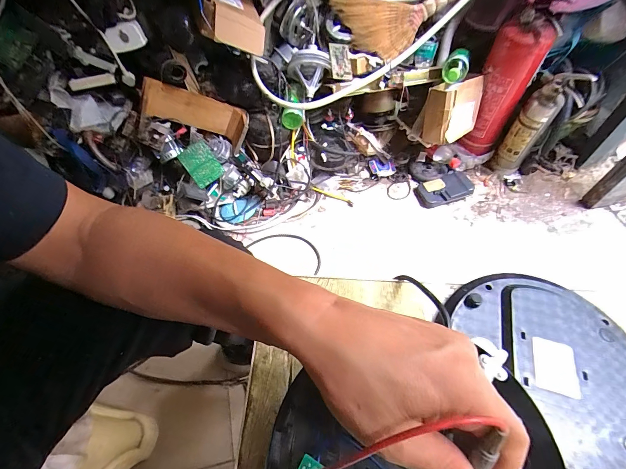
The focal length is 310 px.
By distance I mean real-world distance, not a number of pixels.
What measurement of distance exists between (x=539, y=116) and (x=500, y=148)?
138 millimetres

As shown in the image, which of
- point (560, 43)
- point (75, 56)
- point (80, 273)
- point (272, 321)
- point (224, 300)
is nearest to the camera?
point (272, 321)

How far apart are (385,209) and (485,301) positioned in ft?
2.44

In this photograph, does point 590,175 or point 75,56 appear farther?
point 590,175

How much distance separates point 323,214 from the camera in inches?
41.64

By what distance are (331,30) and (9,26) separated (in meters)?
0.80

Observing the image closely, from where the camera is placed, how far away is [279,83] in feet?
3.09

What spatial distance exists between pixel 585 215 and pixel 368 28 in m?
0.91

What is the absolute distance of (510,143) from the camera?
3.317 ft

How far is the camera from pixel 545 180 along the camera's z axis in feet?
3.59

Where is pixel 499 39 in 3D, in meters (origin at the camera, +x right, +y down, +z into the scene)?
(0.543, -0.568, 0.901)

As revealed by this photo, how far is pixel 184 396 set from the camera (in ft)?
2.38

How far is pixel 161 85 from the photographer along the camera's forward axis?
90.0 centimetres

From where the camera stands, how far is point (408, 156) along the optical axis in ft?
3.72

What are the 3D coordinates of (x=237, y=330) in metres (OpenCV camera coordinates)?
(-0.054, 0.069, 0.222)

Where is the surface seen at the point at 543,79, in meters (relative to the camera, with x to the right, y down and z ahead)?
(0.676, -0.454, 0.905)

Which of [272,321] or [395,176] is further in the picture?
[395,176]

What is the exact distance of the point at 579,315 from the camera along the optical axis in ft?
1.09

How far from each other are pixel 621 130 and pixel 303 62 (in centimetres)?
104.9

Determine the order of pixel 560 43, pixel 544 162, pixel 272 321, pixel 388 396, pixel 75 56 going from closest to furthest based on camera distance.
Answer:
1. pixel 388 396
2. pixel 272 321
3. pixel 75 56
4. pixel 560 43
5. pixel 544 162

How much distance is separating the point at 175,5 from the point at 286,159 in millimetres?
503

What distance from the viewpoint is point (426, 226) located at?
1.04 m

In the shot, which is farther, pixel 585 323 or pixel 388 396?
pixel 585 323
